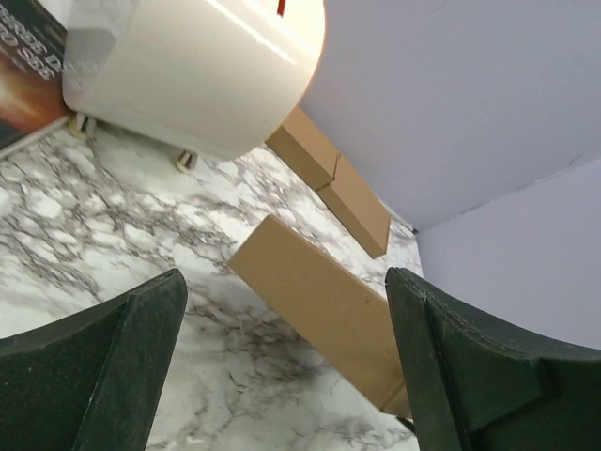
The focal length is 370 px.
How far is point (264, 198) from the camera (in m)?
0.588
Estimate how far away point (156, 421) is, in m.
0.343
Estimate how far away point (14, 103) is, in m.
0.343
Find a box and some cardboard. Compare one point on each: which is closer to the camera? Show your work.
Box: pixel (299, 143), depth ≈ 64.0 cm
Cardboard: pixel (331, 307), depth ≈ 28.2 cm
Compare the depths: 28.2 < 64.0
Closer to the camera: cardboard
